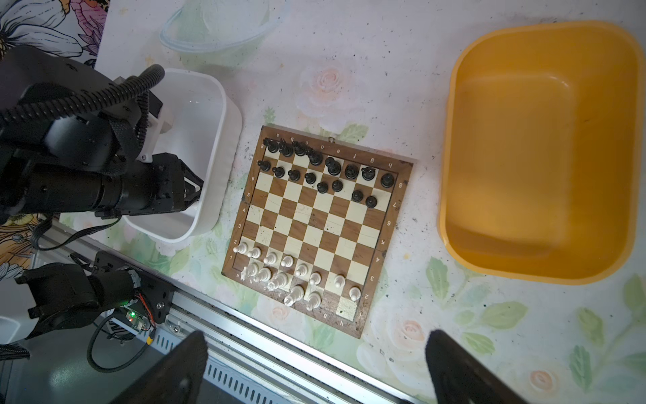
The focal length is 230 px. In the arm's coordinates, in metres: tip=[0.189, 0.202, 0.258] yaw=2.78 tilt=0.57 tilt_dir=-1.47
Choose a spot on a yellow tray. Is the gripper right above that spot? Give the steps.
Yellow tray: pixel (546, 105)
Going straight down, the gripper lands at: (360, 258)
Error right in the image ≈ 0.229 m
Error up in the image ≈ 0.183 m
Image right, in the arm's axes = (cos(yaw), sin(yaw)) = (cos(2.78), sin(2.78)) = (-0.935, 0.354)
Image up, in the arm's axes = (-sin(yaw), cos(yaw)) = (-0.354, -0.935)
Move = error right × image right + error up × image up = 0.229 × (-0.935, 0.354) + 0.183 × (-0.354, -0.935) = (-0.279, -0.090) m
Goal = tip + move = (0.189, 0.202) + (-0.279, -0.090) = (-0.090, 0.112) m
Length of the move = √((-0.279)² + (-0.090)²) = 0.293 m
Lined up (within 0.02 m)? 0.293 ≥ 0.02, so no
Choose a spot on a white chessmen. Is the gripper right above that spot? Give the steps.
White chessmen: pixel (297, 292)
Going straight down, the gripper lands at: (360, 258)
Error right in the image ≈ -0.090 m
Error up in the image ≈ -0.046 m
Image right, in the arm's axes = (cos(yaw), sin(yaw)) = (cos(2.78), sin(2.78)) = (-0.935, 0.354)
Image up, in the arm's axes = (-sin(yaw), cos(yaw)) = (-0.354, -0.935)
Move = error right × image right + error up × image up = -0.090 × (-0.935, 0.354) + (-0.046) × (-0.354, -0.935) = (0.100, 0.011) m
Goal = tip + move = (0.189, 0.202) + (0.100, 0.011) = (0.289, 0.213) m
Length of the move = √(0.100² + 0.011²) = 0.101 m
Lined up (within 0.02 m)? 0.101 ≥ 0.02, so no
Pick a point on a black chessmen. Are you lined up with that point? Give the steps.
Black chessmen: pixel (387, 178)
Going straight down, the gripper lands at: (360, 258)
Error right in the image ≈ 0.038 m
Error up in the image ≈ 0.101 m
Image right, in the arm's axes = (cos(yaw), sin(yaw)) = (cos(2.78), sin(2.78)) = (-0.935, 0.354)
Image up, in the arm's axes = (-sin(yaw), cos(yaw)) = (-0.354, -0.935)
Move = error right × image right + error up × image up = 0.038 × (-0.935, 0.354) + 0.101 × (-0.354, -0.935) = (-0.071, -0.081) m
Goal = tip + move = (0.189, 0.202) + (-0.071, -0.081) = (0.118, 0.121) m
Length of the move = √((-0.071)² + (-0.081)²) = 0.108 m
Lined up (within 0.02 m)? 0.108 ≥ 0.02, so no
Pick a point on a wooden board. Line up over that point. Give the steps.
Wooden board: pixel (335, 234)
Going straight down, the gripper lands at: (360, 258)
Error right in the image ≈ -0.035 m
Error up in the image ≈ 0.032 m
Image right, in the arm's axes = (cos(yaw), sin(yaw)) = (cos(2.78), sin(2.78)) = (-0.935, 0.354)
Image up, in the arm's axes = (-sin(yaw), cos(yaw)) = (-0.354, -0.935)
Move = error right × image right + error up × image up = -0.035 × (-0.935, 0.354) + 0.032 × (-0.354, -0.935) = (0.021, -0.042) m
Goal = tip + move = (0.189, 0.202) + (0.021, -0.042) = (0.210, 0.160) m
Length of the move = √(0.021² + (-0.042)²) = 0.047 m
Lined up already (within 0.02 m)? 0.047 ≥ 0.02, so no
